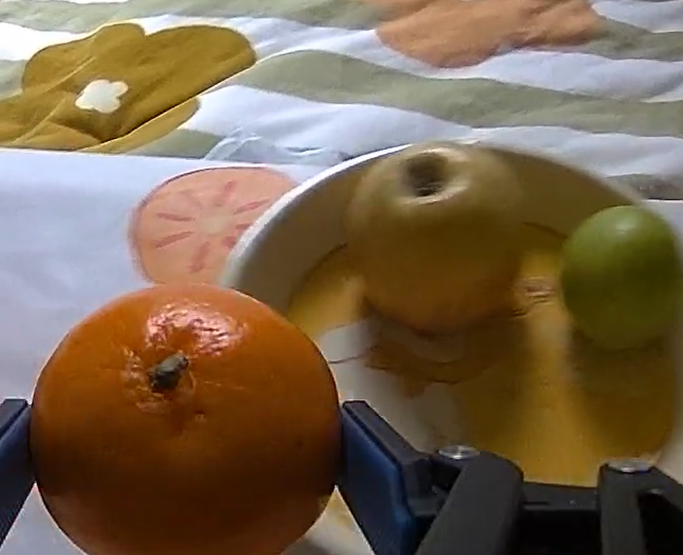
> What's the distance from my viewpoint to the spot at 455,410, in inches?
~11.6 inches
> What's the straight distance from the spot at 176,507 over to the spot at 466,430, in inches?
~7.5 inches
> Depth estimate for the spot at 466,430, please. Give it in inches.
~11.4 inches
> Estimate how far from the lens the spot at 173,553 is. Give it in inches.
~4.6 inches
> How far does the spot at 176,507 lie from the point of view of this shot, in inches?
~4.5 inches
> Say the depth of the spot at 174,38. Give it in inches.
~31.2 inches
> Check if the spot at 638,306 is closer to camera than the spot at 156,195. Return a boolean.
true
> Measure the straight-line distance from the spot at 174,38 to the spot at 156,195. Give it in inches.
~18.5 inches
